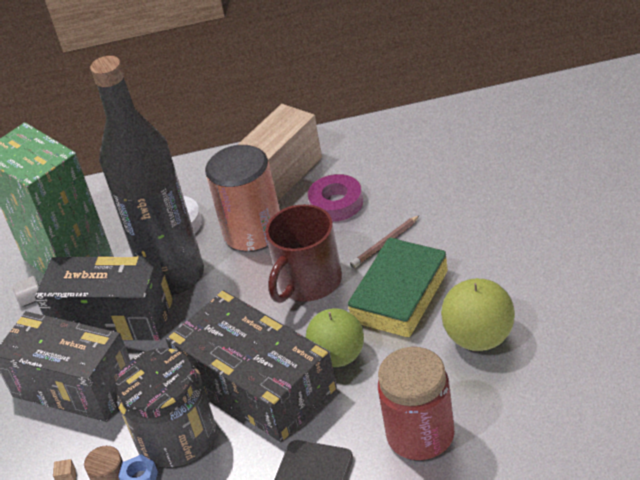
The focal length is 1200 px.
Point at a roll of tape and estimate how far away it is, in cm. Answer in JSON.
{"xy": [337, 188], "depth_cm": 147.6}
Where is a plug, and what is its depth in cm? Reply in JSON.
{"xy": [26, 290], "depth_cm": 140.9}
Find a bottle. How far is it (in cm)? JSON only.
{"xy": [145, 183], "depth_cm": 128.2}
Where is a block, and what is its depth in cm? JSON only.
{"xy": [64, 470], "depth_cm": 121.0}
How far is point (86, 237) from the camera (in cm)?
140.4
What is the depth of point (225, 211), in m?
1.39
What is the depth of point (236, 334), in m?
1.25
